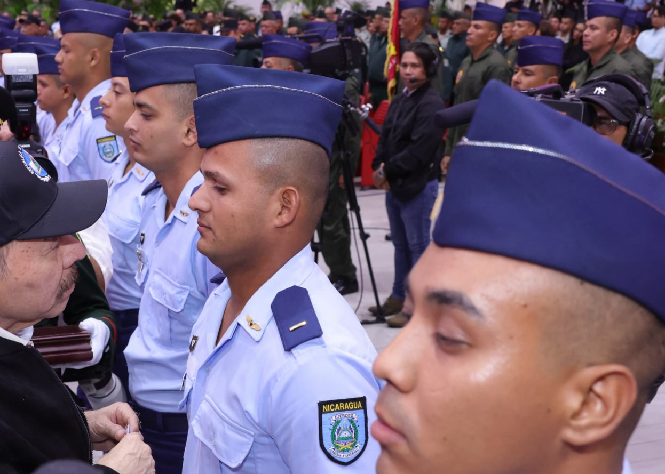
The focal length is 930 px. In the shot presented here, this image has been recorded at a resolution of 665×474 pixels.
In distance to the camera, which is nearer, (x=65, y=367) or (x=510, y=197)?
(x=510, y=197)

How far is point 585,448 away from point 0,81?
7796 mm

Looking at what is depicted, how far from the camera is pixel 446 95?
413 inches

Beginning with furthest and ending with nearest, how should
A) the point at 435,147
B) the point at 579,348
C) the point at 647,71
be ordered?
the point at 647,71, the point at 435,147, the point at 579,348

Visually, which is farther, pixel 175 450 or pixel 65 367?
pixel 175 450

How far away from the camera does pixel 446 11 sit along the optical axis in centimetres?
1546

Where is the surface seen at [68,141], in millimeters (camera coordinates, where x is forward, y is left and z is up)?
(4931, 1432, 522)

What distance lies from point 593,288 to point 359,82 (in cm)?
789

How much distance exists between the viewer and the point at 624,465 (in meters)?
1.03

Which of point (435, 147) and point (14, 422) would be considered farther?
point (435, 147)

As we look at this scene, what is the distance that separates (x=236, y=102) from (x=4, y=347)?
75cm

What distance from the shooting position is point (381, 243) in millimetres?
8124

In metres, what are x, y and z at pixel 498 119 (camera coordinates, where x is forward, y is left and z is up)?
(1.00, -0.17, 0.12)

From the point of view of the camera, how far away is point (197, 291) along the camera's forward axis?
269 centimetres

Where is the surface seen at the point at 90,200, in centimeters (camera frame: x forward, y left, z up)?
(175, 46, 7)

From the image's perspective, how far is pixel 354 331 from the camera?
5.69ft

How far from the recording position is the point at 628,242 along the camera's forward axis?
926mm

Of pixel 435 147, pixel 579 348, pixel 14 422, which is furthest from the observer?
pixel 435 147

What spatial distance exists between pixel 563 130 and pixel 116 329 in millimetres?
2266

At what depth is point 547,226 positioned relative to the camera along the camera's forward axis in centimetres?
93

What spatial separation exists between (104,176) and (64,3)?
77.4 inches

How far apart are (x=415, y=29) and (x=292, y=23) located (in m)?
6.30

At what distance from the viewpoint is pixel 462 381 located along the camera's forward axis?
0.92m
